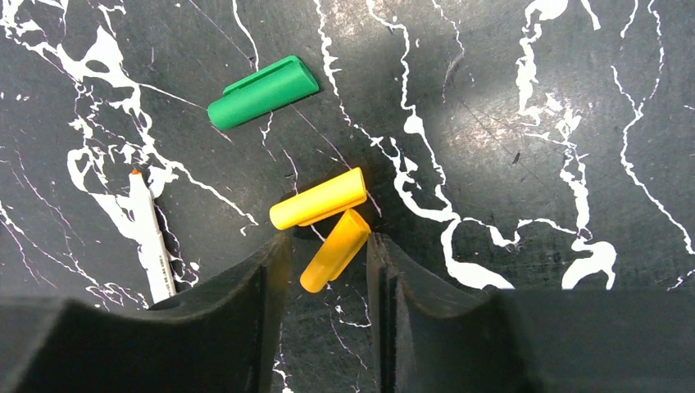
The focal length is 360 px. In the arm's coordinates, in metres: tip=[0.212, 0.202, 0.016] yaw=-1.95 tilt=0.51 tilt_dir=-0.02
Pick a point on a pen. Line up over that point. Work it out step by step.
Pen: at (151, 239)
Going straight down, the gripper lands at: (328, 241)
Error right in the image ≈ -0.082 m
Error up in the image ≈ -0.006 m
Image right, in the arm's axes = (cos(yaw), sin(yaw)) = (cos(-1.95), sin(-1.95)) = (-0.370, -0.929)
Image up, in the arm's axes = (-sin(yaw), cos(yaw)) = (0.929, -0.370)
Move = error right · image right + error up · image up = -0.082 · (-0.370, -0.929) + (-0.006) · (0.929, -0.370) = (0.025, 0.078) m
Target = tip + move = (0.212, 0.202) + (0.025, 0.078) = (0.237, 0.280) m
Length of the move = √(0.025² + 0.078²) = 0.082 m
Already lined up (within 0.02 m)? 0.082 ≥ 0.02, so no
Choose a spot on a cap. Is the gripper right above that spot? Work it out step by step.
Cap: at (283, 82)
Going straight down, the gripper lands at: (328, 241)
Error right in the image ≈ -0.013 m
Error up in the image ≈ 0.065 m
Image right, in the arm's axes = (cos(yaw), sin(yaw)) = (cos(-1.95), sin(-1.95)) = (-0.370, -0.929)
Image up, in the arm's axes = (-sin(yaw), cos(yaw)) = (0.929, -0.370)
Move = error right · image right + error up · image up = -0.013 · (-0.370, -0.929) + 0.065 · (0.929, -0.370) = (0.065, -0.012) m
Target = tip + move = (0.212, 0.202) + (0.065, -0.012) = (0.277, 0.190) m
Length of the move = √(0.065² + (-0.012)²) = 0.066 m
Lined up (within 0.02 m)? 0.066 ≥ 0.02, so no
